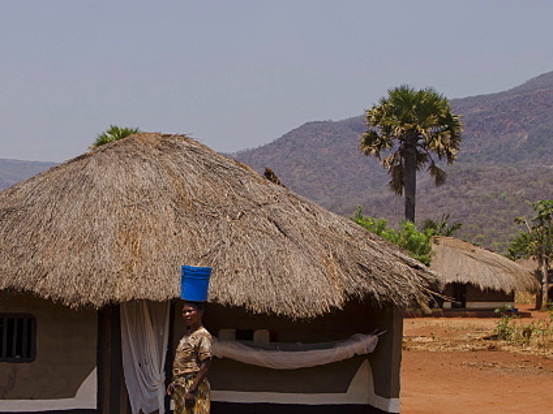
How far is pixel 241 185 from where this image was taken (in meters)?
11.8

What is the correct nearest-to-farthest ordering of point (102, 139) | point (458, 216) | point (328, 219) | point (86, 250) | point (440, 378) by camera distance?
point (86, 250)
point (328, 219)
point (440, 378)
point (102, 139)
point (458, 216)

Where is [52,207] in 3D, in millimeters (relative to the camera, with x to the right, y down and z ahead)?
(-2731, 1, 10508)

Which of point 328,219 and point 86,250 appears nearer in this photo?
point 86,250

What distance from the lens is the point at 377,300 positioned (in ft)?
34.1

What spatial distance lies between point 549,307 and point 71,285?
24.2m

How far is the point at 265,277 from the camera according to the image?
10.1 m

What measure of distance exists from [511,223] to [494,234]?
11.8ft

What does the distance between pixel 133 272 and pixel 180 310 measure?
3.52 feet

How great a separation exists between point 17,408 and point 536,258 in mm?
34602

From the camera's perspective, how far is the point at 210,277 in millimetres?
9838

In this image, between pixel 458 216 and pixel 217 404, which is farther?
pixel 458 216

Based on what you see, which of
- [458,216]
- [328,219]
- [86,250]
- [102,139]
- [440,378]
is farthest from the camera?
[458,216]

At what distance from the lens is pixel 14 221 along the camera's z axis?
1021cm

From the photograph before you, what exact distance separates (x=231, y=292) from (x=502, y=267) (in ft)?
81.9

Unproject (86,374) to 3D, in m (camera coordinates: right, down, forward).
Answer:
(-2.23, 1.97, 10.04)

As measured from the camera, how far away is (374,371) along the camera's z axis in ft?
37.4

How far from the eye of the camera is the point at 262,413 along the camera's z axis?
11.0m

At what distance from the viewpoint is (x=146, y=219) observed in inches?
414

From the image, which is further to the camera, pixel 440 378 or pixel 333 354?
pixel 440 378

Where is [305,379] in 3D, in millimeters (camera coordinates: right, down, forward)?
(373, 2216, 11184)

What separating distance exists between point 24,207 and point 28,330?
154cm

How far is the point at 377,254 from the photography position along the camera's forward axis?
36.6ft
